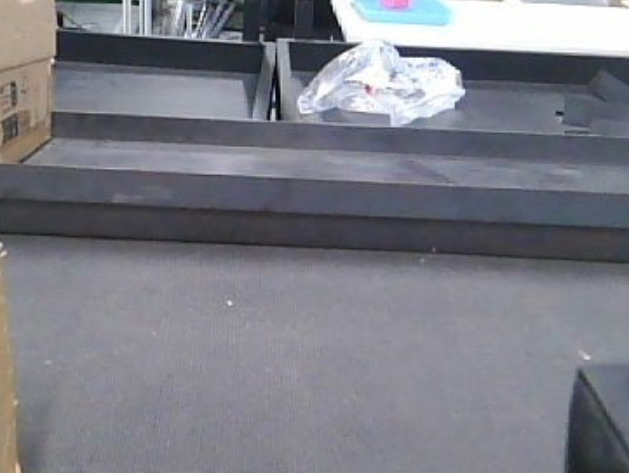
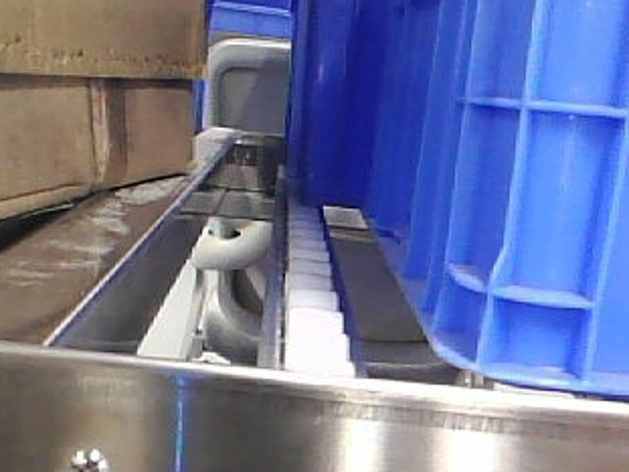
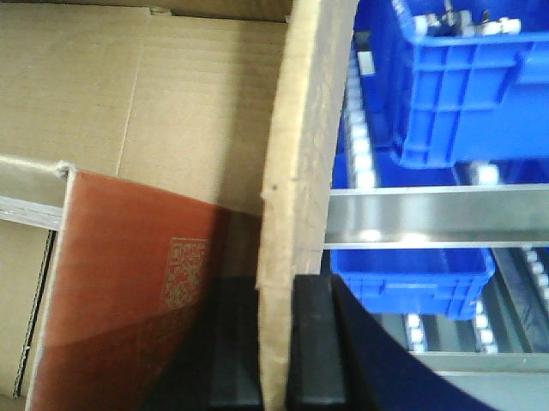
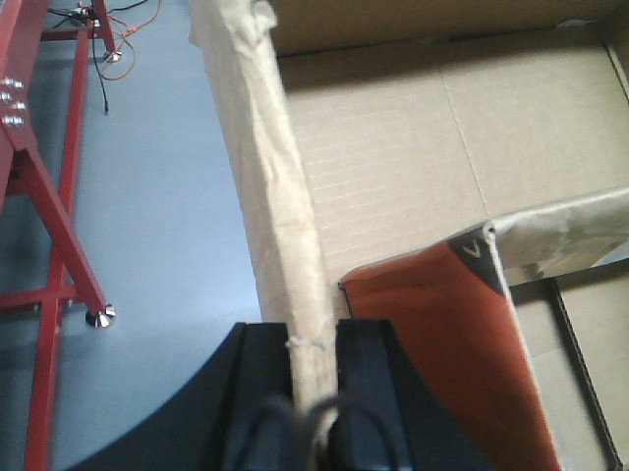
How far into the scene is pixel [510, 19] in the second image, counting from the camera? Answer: 12.1 inches
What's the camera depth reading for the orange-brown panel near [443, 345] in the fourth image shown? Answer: 8.4 inches
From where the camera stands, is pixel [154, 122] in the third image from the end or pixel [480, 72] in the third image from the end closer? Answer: pixel [480, 72] in the third image from the end
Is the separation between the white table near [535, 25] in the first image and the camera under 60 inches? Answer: no
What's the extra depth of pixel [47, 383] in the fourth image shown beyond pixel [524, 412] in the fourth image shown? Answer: 34.4 inches
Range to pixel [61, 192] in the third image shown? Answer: 4.9 inches
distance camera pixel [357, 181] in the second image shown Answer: 29.4 inches
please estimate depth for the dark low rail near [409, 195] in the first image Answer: 33.5 inches
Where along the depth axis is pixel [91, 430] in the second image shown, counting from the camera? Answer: 8.8 inches
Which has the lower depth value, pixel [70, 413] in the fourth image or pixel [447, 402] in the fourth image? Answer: pixel [447, 402] in the fourth image
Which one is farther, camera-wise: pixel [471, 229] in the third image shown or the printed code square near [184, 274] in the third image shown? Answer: pixel [471, 229] in the third image shown
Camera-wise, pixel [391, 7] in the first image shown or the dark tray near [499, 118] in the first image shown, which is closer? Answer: the dark tray near [499, 118] in the first image shown
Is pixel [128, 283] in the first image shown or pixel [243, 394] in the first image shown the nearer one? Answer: pixel [243, 394] in the first image shown
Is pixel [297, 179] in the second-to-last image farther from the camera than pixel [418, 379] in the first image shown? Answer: no
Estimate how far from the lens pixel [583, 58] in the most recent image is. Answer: 14.3 inches
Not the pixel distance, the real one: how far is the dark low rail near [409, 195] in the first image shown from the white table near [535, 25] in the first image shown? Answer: 55.3 inches
